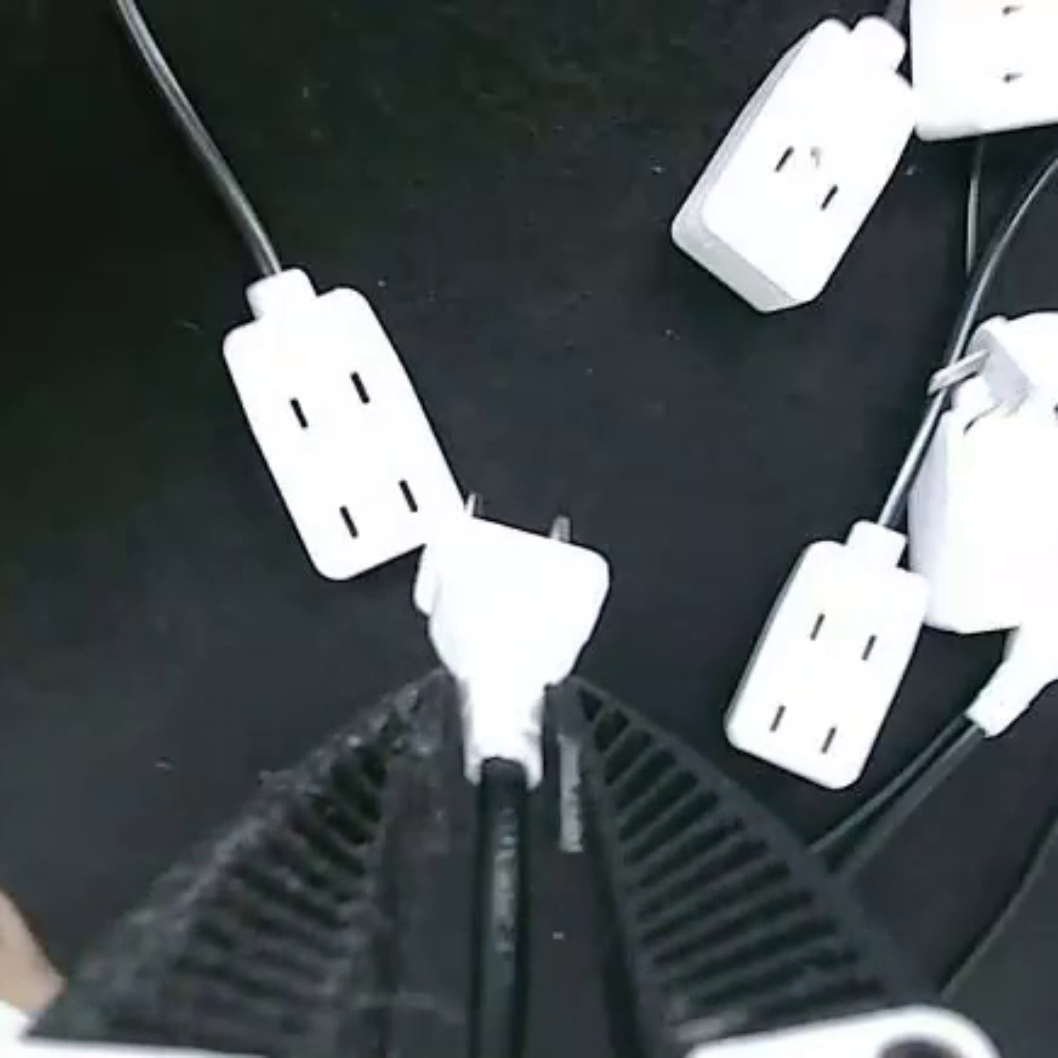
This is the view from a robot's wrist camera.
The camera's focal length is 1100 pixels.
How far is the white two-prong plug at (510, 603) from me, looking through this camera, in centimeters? 13.8 cm
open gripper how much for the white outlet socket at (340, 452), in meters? 0.030 m
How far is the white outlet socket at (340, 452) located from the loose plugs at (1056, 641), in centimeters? 17.1 cm
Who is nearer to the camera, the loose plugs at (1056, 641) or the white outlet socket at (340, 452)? The white outlet socket
